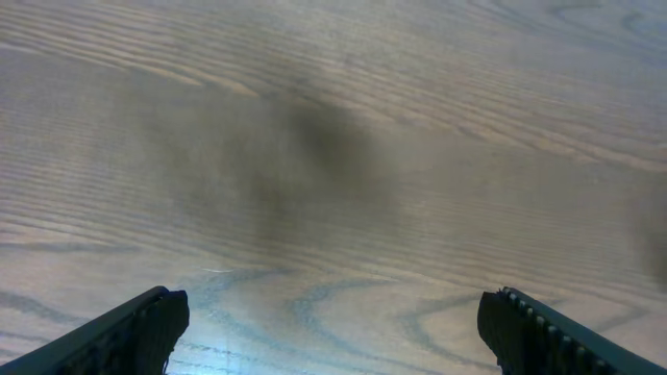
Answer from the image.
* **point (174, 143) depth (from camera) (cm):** 34.3
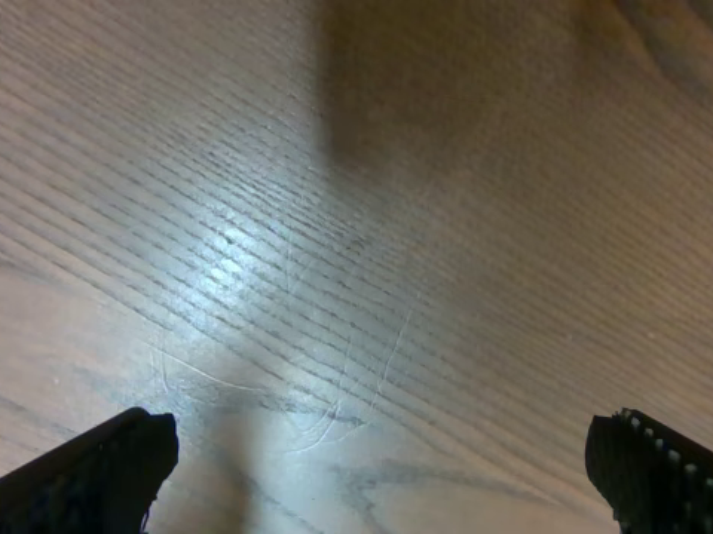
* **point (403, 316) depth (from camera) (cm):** 19.9
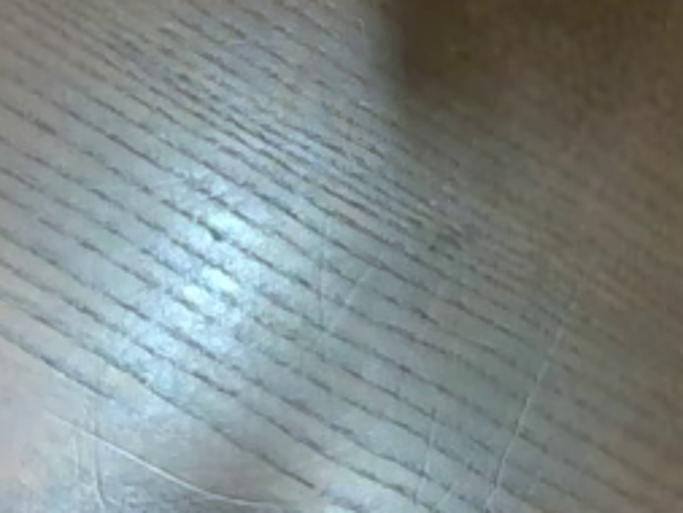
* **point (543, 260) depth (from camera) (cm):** 18.6
